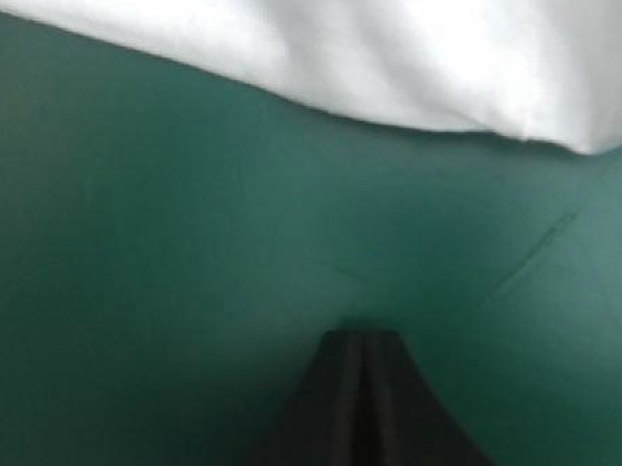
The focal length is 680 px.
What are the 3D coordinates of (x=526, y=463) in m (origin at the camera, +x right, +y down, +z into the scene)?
(0.037, 0.040, 0.118)

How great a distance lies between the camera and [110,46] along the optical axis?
0.129 meters

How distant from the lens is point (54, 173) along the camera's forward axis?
0.132 m

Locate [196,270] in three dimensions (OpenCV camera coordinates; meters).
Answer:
(-0.021, 0.007, 0.128)

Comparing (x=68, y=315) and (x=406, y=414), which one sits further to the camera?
(x=68, y=315)

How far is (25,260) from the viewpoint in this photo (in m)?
0.134

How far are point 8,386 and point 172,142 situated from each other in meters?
0.056

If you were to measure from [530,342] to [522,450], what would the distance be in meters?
0.019

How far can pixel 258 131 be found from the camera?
0.124 metres

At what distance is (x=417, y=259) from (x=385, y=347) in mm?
18

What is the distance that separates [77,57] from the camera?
0.130 metres

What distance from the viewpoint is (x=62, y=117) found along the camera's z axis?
131 millimetres

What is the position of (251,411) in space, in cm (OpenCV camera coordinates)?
(-1.1, 3.3, 12.7)

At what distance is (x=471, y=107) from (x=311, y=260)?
0.039 m

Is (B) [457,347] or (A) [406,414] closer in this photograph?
(A) [406,414]

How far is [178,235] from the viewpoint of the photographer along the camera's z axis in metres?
0.128

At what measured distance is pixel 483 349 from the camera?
0.119 m

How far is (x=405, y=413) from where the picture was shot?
0.297ft

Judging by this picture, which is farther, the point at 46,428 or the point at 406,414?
the point at 46,428

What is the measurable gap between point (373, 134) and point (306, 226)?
2.1 cm

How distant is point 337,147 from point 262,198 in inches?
0.66
